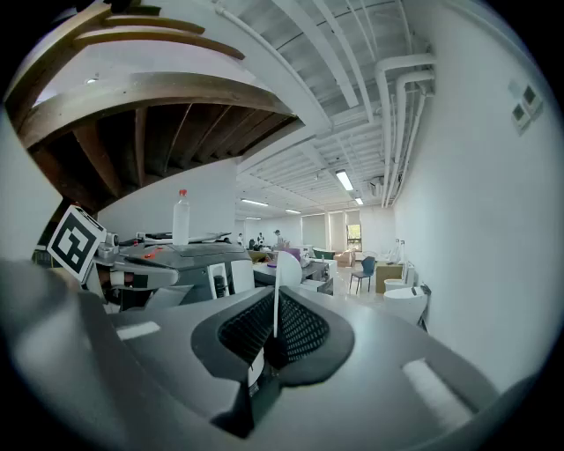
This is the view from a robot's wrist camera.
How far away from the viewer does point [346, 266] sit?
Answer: 15.9 ft.
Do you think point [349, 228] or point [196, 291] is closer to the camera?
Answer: Point [196, 291].
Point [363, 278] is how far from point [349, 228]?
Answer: 6.7 ft.
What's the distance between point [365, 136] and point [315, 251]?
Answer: 14.5 ft.
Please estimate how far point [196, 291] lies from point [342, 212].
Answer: 17.6 ft.
